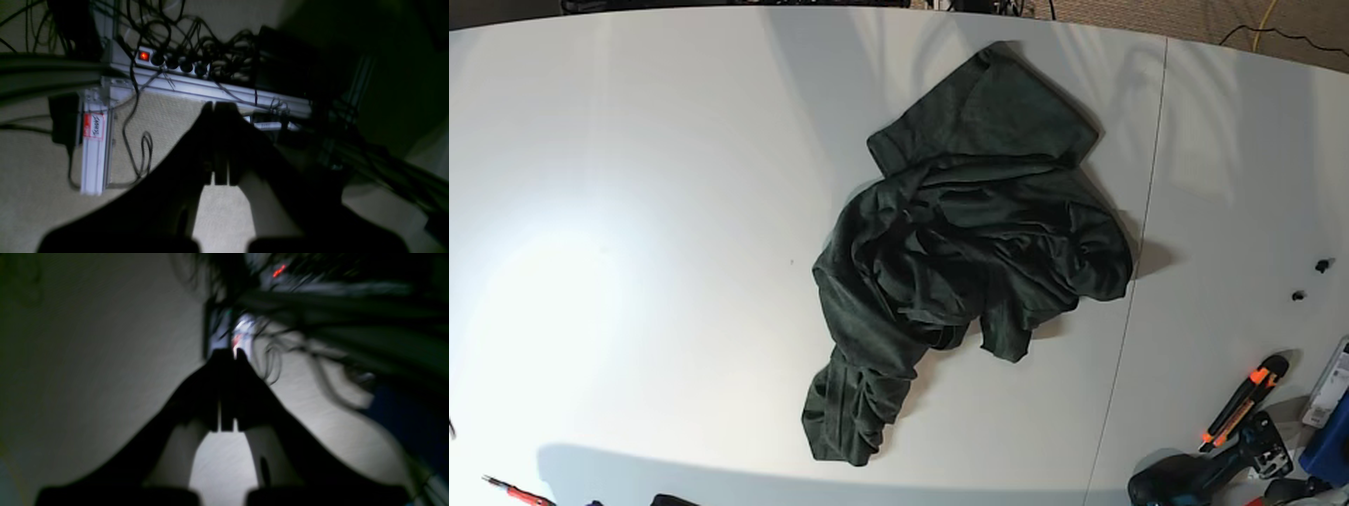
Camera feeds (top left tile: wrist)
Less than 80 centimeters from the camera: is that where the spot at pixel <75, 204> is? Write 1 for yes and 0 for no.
1
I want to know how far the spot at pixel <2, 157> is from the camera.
31.3 centimeters.
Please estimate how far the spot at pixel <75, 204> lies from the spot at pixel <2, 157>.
13.8 centimeters.
